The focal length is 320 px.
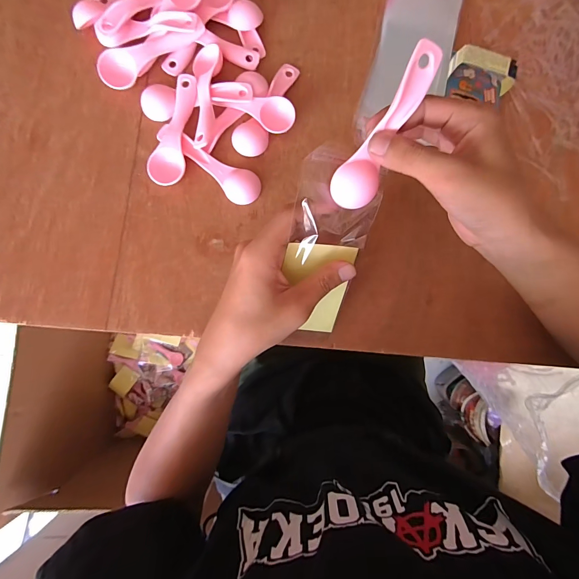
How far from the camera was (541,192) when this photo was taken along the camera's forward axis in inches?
13.13

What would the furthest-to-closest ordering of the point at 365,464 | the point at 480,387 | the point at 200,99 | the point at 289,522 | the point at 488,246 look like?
the point at 480,387
the point at 365,464
the point at 200,99
the point at 289,522
the point at 488,246

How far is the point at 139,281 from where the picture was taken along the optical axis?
12.90 inches

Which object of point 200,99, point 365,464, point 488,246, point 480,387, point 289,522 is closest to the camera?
point 488,246

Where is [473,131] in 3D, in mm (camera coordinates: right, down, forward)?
(117, -100, 186)

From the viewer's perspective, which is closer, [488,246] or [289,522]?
[488,246]

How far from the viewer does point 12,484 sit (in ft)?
2.69

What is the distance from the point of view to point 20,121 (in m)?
0.33

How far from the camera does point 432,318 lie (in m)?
0.33

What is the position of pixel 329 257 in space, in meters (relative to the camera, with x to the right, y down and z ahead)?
(0.033, -0.027, 0.259)

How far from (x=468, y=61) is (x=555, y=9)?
175 millimetres

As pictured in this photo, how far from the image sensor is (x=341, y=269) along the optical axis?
0.25 metres

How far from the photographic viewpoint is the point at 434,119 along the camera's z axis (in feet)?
0.65

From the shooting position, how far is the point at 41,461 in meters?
0.91

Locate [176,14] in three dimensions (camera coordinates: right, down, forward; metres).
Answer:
(-0.107, -0.266, 0.301)

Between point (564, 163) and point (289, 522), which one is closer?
point (289, 522)

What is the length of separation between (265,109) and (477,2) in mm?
293

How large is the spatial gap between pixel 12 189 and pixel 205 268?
0.20m

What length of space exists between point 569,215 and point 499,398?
390mm

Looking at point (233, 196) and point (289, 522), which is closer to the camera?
point (289, 522)

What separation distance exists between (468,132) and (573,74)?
305mm

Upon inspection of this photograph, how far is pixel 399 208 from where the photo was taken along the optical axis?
1.060 feet

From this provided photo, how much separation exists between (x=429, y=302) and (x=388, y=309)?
0.149ft
